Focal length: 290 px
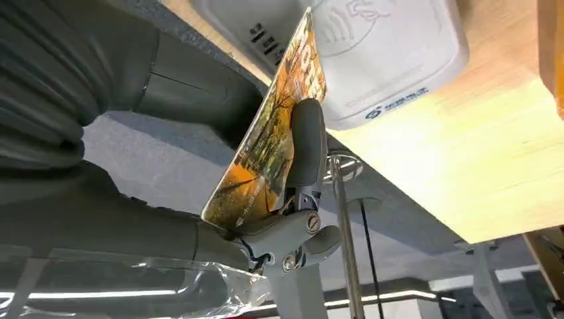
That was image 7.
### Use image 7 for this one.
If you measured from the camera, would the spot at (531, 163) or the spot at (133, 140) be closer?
the spot at (531, 163)

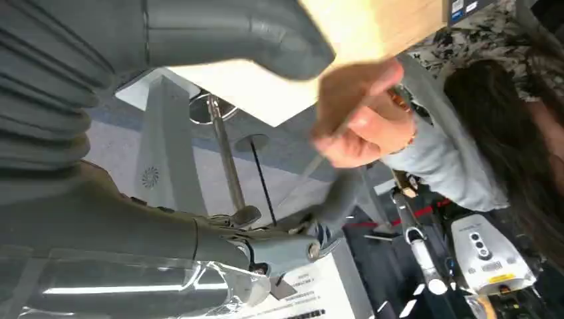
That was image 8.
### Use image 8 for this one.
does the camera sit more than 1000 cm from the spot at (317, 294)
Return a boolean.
false

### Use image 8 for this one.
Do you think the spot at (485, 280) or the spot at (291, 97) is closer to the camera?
the spot at (291, 97)

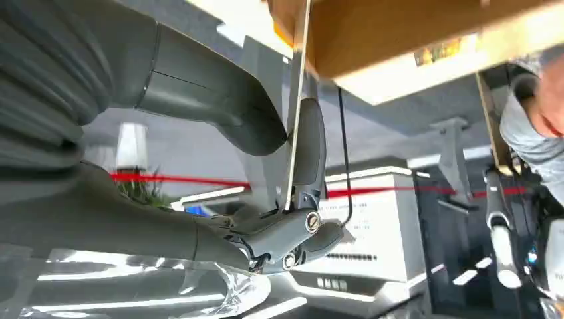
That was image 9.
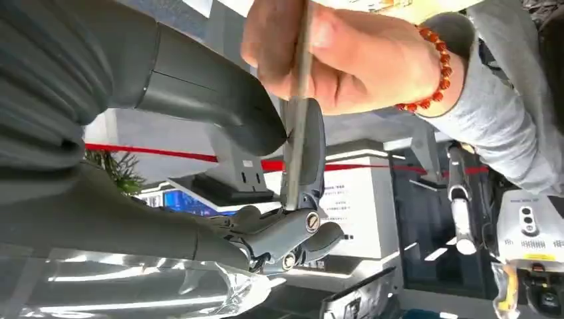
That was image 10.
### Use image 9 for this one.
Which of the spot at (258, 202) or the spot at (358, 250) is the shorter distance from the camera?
the spot at (258, 202)

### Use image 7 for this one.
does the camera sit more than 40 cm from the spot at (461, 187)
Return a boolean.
false

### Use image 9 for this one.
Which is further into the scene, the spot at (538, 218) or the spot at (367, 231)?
the spot at (367, 231)

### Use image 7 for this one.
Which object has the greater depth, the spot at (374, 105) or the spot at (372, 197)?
the spot at (372, 197)

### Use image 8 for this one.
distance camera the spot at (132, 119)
164.1 cm

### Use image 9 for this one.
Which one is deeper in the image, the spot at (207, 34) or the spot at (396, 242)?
the spot at (396, 242)

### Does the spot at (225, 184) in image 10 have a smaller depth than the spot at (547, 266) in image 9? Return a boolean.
true

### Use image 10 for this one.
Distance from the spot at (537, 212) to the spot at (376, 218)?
394.0 cm

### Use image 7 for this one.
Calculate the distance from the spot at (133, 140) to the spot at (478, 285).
343.1 cm

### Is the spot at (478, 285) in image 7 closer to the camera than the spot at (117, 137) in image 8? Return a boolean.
false

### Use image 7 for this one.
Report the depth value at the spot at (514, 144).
25.9 cm

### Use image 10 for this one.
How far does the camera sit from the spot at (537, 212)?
135.8 cm

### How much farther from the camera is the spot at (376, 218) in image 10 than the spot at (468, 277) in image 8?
368.2 cm

